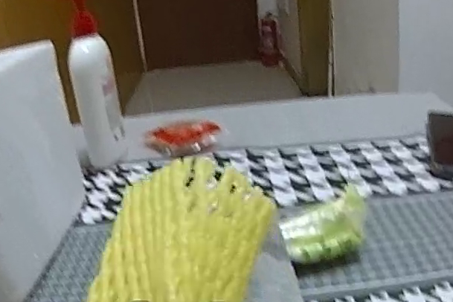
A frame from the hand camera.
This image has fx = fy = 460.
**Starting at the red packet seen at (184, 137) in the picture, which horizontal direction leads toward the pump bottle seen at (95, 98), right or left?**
left

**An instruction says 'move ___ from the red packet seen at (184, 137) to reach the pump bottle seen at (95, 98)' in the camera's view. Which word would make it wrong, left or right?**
right

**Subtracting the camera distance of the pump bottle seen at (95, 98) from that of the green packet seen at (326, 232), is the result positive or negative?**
negative

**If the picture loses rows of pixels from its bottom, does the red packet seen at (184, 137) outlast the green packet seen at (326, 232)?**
yes

